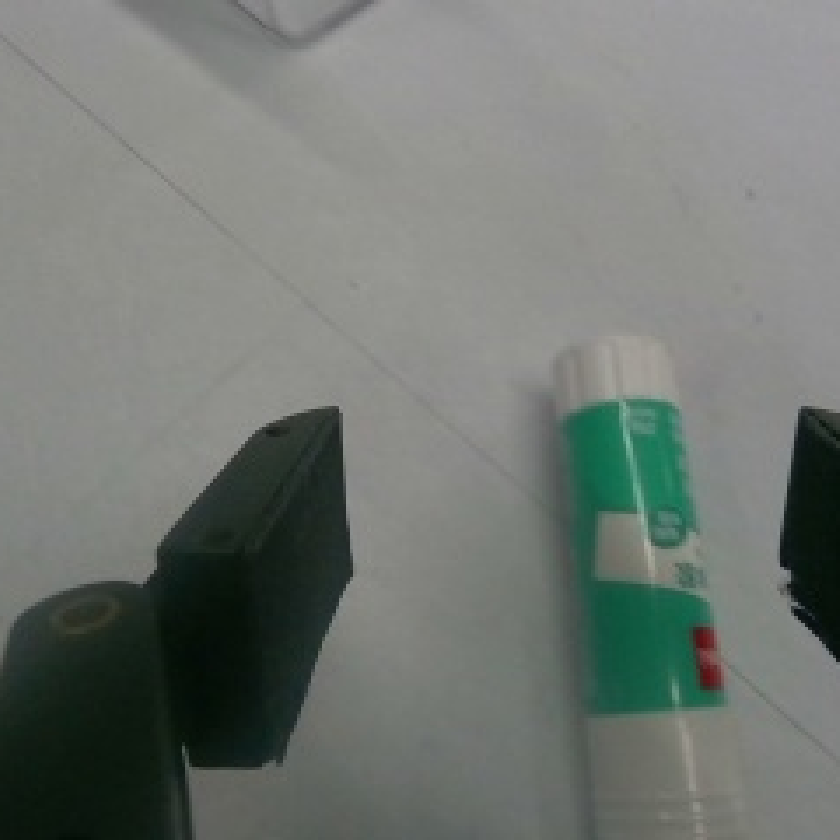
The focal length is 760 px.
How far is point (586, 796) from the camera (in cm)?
14.7
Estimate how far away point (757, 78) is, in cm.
21.1
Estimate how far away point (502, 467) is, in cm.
17.0
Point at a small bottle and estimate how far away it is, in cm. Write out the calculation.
Location: (663, 726)
Endpoints: (584, 596), (706, 585)
Apparent size = sqrt((706 - 584)**2 + (596 - 585)**2) = 122 px
Actual size ~ 2.2 cm
Depth = focal length * actual size / apparent size = 760 * 2.2 / 122 = 13.7 cm
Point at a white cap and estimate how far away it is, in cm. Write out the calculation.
Location: (610, 369)
Endpoints: (555, 380), (670, 365)
Apparent size = sqrt((670 - 555)**2 + (380 - 365)**2) = 116 px
Actual size ~ 2.3 cm
Depth = focal length * actual size / apparent size = 760 * 2.3 / 116 = 15.1 cm
